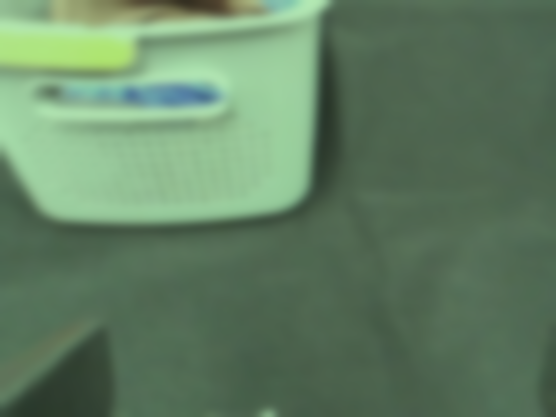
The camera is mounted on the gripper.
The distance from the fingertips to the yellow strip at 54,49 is 9.2 inches.
